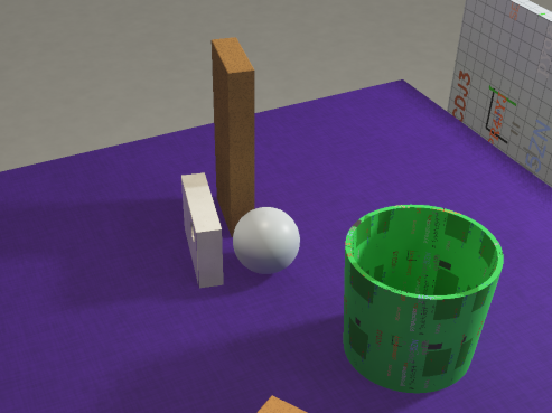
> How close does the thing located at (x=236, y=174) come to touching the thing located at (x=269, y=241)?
roughly 1 inch
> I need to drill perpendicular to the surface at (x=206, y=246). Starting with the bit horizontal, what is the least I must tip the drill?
roughly 0 deg
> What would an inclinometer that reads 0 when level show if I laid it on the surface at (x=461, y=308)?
roughly 87 deg
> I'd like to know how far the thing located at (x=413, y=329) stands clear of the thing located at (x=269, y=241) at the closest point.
roughly 3 inches
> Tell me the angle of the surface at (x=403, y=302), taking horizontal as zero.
roughly 87 deg
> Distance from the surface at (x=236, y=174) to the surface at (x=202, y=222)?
roughly 3 inches
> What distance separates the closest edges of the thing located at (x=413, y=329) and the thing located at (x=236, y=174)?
roughly 6 inches
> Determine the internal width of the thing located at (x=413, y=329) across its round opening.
roughly 5 inches
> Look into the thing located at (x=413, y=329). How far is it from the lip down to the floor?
roughly 4 inches
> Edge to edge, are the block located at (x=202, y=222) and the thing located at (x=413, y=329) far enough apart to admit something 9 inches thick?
no
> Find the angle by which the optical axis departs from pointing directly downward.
roughly 56 deg
